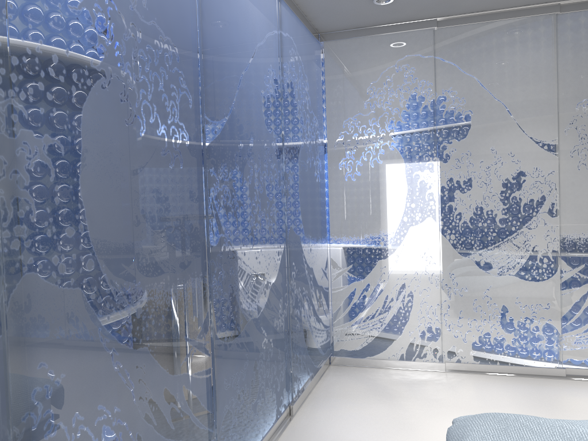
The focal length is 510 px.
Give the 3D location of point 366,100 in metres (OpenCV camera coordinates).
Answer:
(0.58, -0.97, 4.09)

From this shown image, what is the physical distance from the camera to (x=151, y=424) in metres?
1.83

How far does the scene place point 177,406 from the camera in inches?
78.8

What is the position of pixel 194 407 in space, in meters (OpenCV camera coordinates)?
(-0.42, 0.78, 2.14)

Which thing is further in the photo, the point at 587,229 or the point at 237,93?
the point at 587,229

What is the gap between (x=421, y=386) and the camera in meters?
3.71

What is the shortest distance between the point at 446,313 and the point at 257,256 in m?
1.92

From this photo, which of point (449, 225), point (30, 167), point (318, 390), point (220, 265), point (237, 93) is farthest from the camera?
point (449, 225)

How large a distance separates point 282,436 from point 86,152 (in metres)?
2.16

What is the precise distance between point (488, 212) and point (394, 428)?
1.78 meters

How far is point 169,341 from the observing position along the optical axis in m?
1.95

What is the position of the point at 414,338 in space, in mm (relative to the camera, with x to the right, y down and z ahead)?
(964, 942, 4063)

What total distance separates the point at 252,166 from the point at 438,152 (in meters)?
1.83

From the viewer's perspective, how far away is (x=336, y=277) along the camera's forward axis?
4.23 m

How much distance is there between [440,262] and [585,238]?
3.40ft

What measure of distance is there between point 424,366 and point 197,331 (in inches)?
96.9

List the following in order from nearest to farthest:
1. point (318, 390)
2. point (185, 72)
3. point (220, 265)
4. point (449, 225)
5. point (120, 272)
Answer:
point (120, 272)
point (185, 72)
point (220, 265)
point (318, 390)
point (449, 225)

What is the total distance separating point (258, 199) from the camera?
2831 millimetres

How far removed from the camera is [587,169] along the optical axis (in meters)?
3.70

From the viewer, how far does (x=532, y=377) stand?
12.5ft

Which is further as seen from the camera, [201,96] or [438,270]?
[438,270]

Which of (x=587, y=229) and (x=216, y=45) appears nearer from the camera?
(x=216, y=45)

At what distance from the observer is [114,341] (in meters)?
1.64
